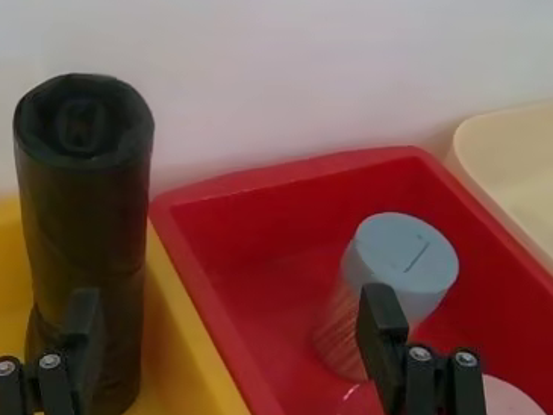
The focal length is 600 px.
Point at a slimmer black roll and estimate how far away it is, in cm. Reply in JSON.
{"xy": [87, 234], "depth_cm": 19.0}
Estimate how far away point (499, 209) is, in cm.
33.8
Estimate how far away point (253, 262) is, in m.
0.38
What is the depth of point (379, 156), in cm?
36.7
